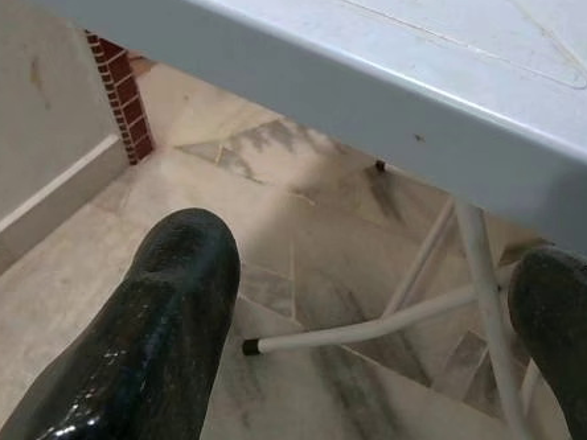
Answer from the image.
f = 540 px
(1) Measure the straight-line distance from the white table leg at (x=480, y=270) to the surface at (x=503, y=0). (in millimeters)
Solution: Looks like 362mm.
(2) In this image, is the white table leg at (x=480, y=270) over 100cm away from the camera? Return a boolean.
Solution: false
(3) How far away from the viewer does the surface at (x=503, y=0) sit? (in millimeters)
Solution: It's about 223mm away.
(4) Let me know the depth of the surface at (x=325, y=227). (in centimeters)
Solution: It's 105.6cm away.
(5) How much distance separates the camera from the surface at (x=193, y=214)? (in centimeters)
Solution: It's 10.2cm away.
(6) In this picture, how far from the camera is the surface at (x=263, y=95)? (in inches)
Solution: I'd estimate 9.0in.
